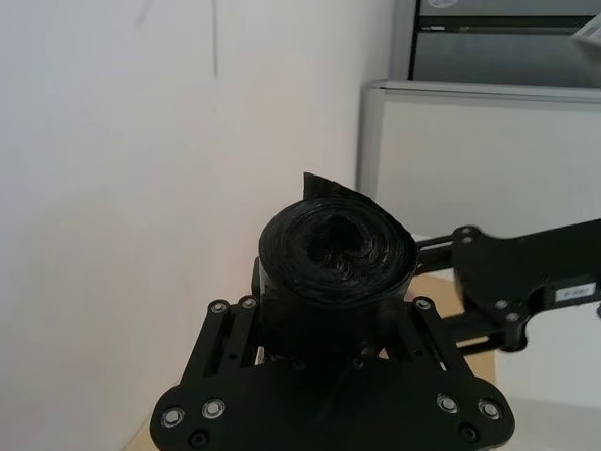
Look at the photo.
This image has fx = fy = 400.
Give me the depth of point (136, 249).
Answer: The depth is 0.272 m.
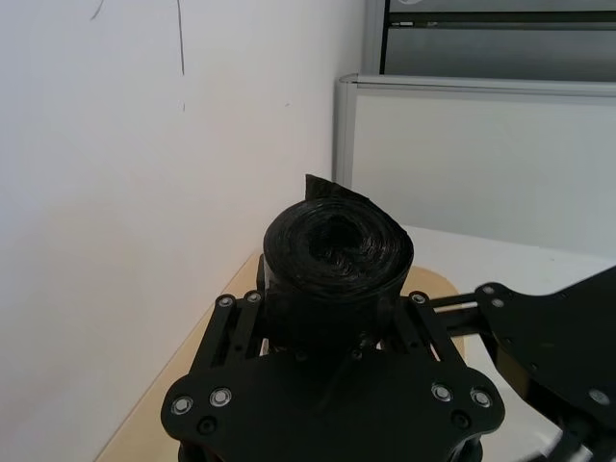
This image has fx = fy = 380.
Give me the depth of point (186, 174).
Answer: The depth is 0.319 m.
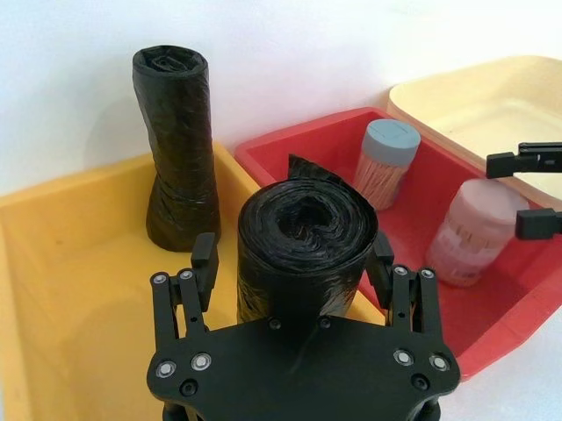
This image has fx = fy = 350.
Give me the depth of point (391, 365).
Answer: The depth is 0.112 m.
